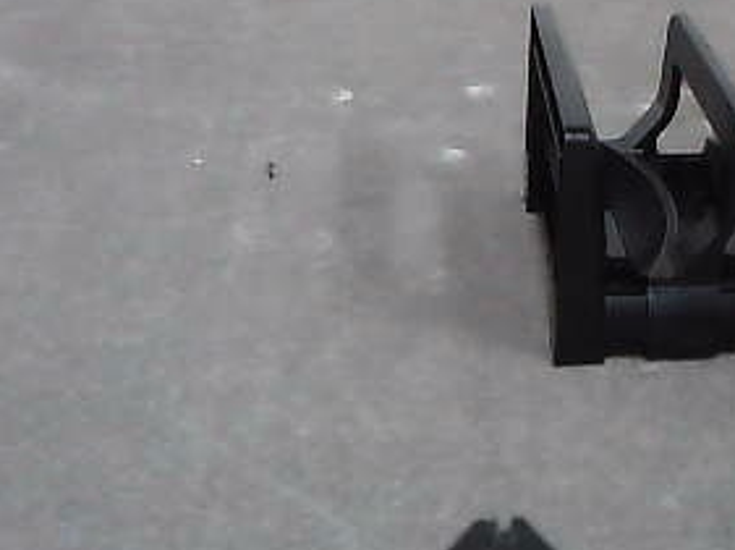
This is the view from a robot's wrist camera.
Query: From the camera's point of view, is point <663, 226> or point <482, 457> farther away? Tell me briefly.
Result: point <663, 226>
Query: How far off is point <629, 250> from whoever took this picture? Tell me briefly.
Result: The depth is 39.9 centimeters.
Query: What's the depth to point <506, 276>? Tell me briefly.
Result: Depth: 41.6 centimeters.
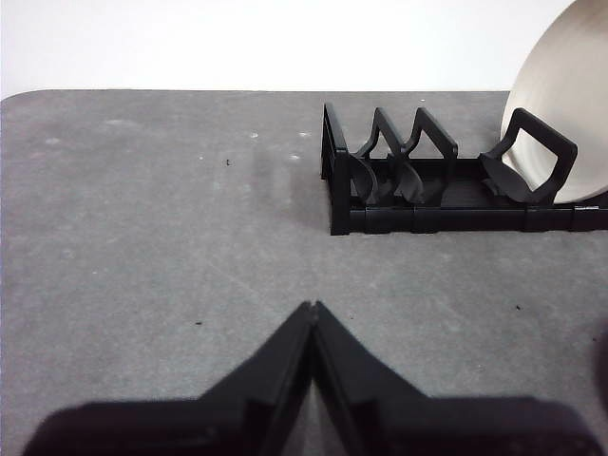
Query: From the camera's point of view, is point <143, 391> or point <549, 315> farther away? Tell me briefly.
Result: point <549, 315>
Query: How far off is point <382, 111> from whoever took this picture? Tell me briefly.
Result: The depth is 41.7 centimeters.
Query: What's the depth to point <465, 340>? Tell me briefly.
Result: Depth: 27.7 centimeters.
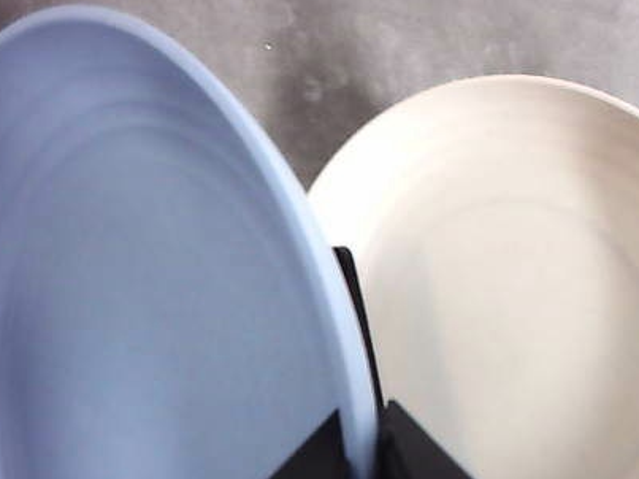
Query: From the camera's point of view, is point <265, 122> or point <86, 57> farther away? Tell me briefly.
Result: point <265, 122>
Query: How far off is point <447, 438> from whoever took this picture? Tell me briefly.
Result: The depth is 28.1 centimeters.
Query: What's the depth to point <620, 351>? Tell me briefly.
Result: Depth: 23.0 centimeters.
